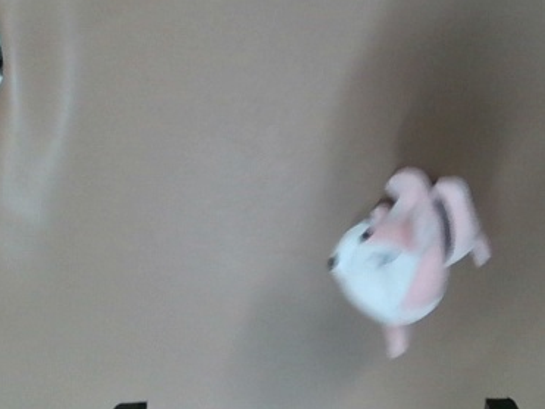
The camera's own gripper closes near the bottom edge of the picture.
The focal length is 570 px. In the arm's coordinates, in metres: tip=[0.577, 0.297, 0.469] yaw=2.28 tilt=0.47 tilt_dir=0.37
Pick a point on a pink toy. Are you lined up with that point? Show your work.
Pink toy: pixel (391, 261)
Where the gripper would land: (418, 10)
Gap right in the picture ≈ -0.005 m
Gap up in the picture ≈ -0.190 m
Picture right, in the arm's axes = (cos(yaw), sin(yaw)) = (cos(2.28), sin(2.28)) = (-0.651, 0.759)
Picture up, in the arm's axes = (-sin(yaw), cos(yaw)) = (-0.759, -0.651)
Move = gap right · picture right + gap up · picture up = -0.005 · (-0.651, 0.759) + (-0.190) · (-0.759, -0.651) = (0.147, 0.120) m
New position = tip + move = (0.577, 0.297) + (0.147, 0.120) = (0.724, 0.417) m
Length of the move = √(0.147² + 0.120²) = 0.190 m
Lined up (within 0.02 m)? 0.190 ≥ 0.02, so no
